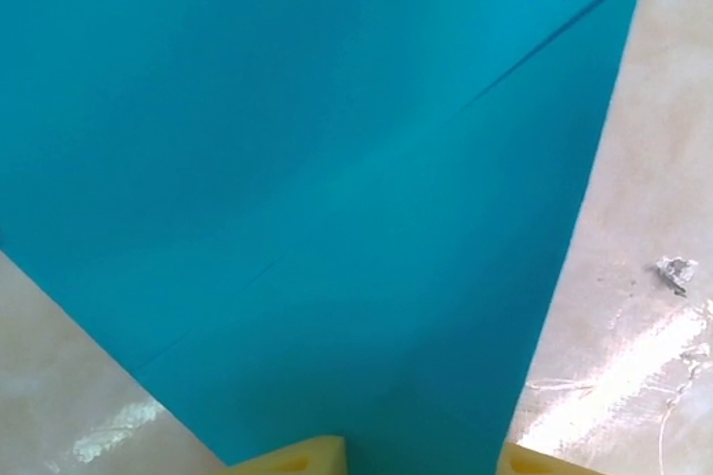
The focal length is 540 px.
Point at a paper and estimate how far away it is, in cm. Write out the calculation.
Position in the image: (320, 165)
Opposite edges: (14, 261), (563, 261)
Apparent span = 563 − 14 = 549 px
True span ≈ 10.3 cm
Distance from the camera = focal length × true span / apparent span = 540 × 10.3 / 549 = 10.1 cm
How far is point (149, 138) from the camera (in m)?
0.097
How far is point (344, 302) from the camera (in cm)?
10.1
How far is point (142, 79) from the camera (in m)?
0.096
